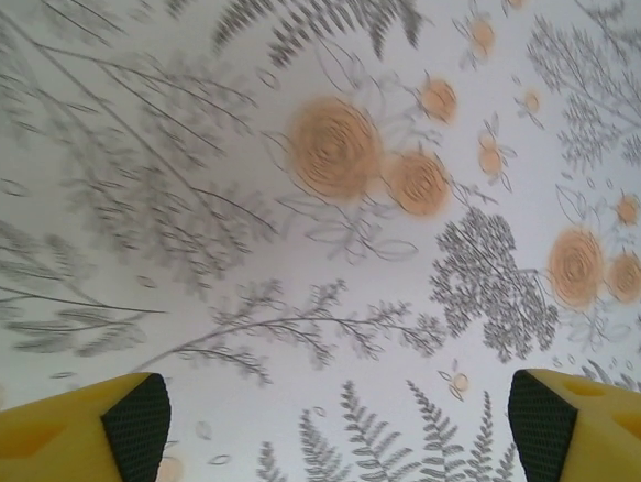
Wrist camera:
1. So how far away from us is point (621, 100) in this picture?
23.7 centimetres
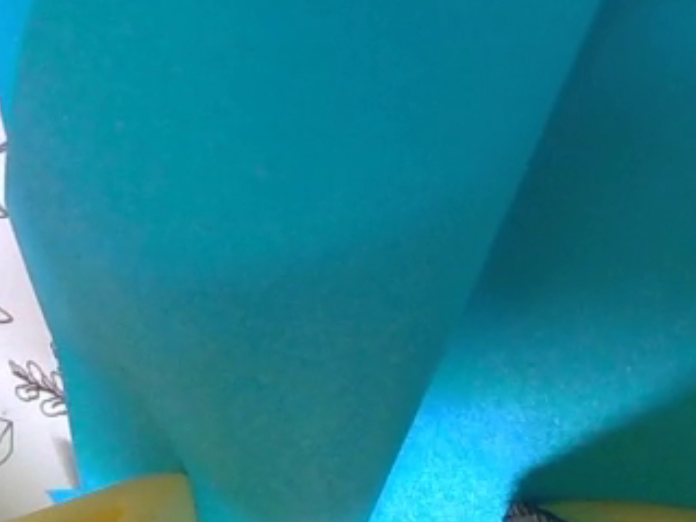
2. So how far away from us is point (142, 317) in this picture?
9.1 centimetres
